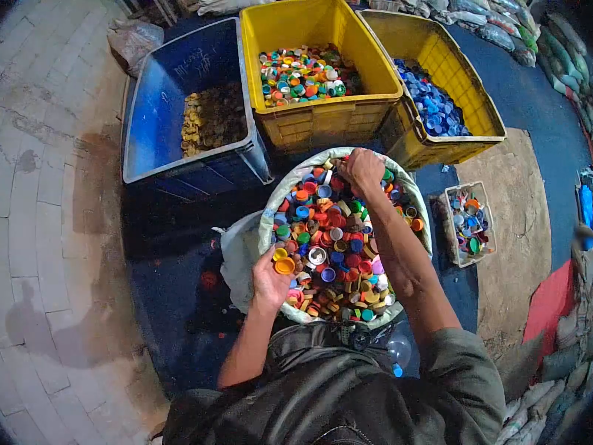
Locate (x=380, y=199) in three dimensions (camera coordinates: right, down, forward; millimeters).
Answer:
(160, -44, 408)

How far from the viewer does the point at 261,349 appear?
0.392 metres

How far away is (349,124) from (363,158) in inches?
9.91

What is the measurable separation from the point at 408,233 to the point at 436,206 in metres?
1.131

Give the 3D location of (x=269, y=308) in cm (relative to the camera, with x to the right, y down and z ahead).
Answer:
(-5.0, 16.2, 40.4)

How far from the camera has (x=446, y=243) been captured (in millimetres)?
1229

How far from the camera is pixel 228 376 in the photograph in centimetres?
35.8

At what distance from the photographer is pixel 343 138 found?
2.561ft

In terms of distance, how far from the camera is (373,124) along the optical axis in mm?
684

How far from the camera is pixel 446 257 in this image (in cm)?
123.2

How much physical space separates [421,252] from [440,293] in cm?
7.8

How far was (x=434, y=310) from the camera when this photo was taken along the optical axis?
0.839ft

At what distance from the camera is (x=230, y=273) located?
0.857m

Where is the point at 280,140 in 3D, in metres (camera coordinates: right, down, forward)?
(-0.051, -0.266, 0.705)

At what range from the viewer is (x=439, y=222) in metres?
1.229
